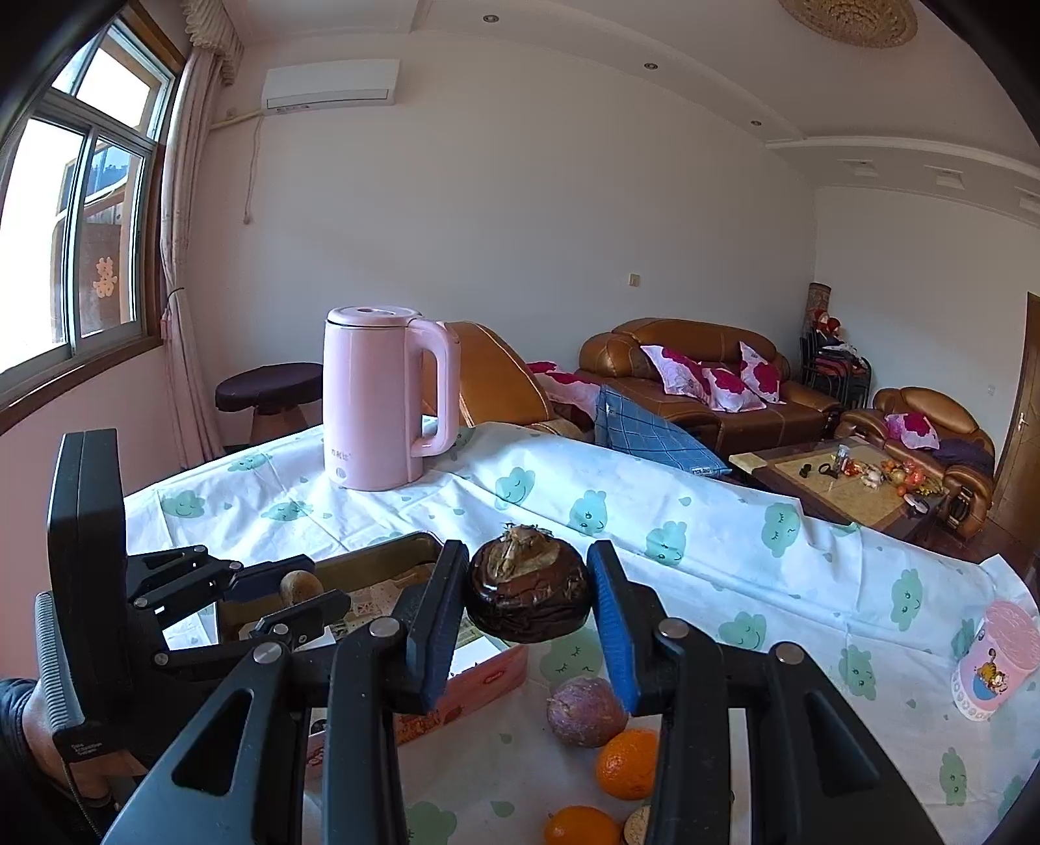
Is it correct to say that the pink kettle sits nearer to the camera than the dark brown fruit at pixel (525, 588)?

no

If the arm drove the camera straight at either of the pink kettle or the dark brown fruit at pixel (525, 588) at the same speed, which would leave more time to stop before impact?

the pink kettle

